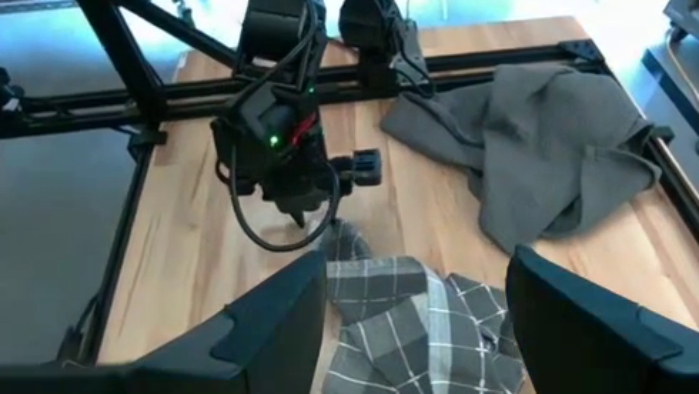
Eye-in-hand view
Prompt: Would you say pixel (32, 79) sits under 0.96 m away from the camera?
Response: no

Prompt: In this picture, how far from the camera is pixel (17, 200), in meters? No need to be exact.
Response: 1.75 m

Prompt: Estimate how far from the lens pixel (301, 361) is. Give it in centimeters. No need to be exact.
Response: 8 cm

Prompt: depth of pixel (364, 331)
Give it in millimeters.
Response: 471 mm

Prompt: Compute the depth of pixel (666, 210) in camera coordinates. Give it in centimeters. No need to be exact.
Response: 58 cm

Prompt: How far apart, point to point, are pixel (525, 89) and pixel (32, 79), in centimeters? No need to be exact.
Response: 241 cm

